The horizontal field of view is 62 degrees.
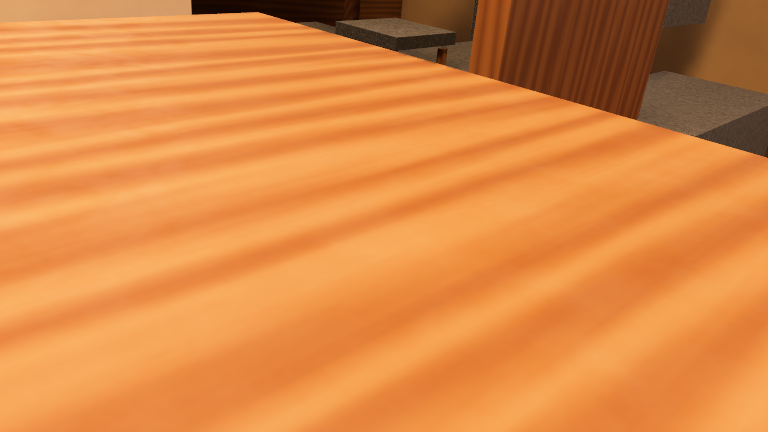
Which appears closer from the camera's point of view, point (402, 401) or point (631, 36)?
point (402, 401)

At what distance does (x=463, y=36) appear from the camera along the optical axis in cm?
433.3

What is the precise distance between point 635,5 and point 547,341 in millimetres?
943

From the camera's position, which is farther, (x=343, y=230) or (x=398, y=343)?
(x=343, y=230)

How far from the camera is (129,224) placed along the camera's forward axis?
27.6cm

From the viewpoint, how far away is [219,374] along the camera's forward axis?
19.4 cm

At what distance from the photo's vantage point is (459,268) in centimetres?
26.7

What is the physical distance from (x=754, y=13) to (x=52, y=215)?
11.636 feet

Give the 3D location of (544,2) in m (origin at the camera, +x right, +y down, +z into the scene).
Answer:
(0.210, -0.280, 0.831)

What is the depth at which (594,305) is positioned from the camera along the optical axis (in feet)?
0.819

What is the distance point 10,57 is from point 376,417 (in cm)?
48.2

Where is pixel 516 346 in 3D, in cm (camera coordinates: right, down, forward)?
(4.6, 4.5, 22.1)

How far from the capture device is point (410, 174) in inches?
14.11

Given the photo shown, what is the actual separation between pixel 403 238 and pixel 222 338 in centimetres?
10.3

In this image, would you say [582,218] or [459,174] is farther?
[459,174]

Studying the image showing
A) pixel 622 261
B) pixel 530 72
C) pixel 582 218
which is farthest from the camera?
pixel 530 72

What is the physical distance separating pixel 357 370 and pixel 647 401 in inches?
3.63

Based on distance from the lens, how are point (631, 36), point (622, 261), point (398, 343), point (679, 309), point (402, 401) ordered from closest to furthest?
point (402, 401) → point (398, 343) → point (679, 309) → point (622, 261) → point (631, 36)

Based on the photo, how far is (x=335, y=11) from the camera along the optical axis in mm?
4239

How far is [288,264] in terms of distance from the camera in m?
0.257

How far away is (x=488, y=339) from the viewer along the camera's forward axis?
0.731 feet

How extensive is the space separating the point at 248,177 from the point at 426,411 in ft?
0.610

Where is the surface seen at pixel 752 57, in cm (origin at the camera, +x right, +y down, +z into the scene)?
(181.7, -78.2, 313.1)
